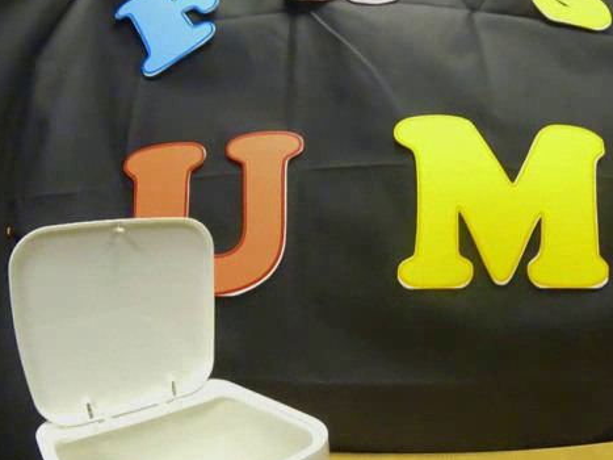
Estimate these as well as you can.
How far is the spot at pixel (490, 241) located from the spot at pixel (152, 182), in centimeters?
The vector from the spot at pixel (490, 241) to the spot at pixel (152, 182) has a length of 56.5 cm.

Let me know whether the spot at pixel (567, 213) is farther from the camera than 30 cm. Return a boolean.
True

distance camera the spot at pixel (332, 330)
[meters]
Seen from the camera, the spot at pixel (332, 330) lies at a depth of 0.622 m.

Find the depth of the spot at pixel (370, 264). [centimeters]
The spot at pixel (370, 264) has a depth from the camera of 62.1 cm.

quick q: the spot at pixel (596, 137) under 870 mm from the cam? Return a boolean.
True

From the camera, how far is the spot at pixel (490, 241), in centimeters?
In camera coordinates, the spot at pixel (490, 241) has a depth of 58.9 cm.

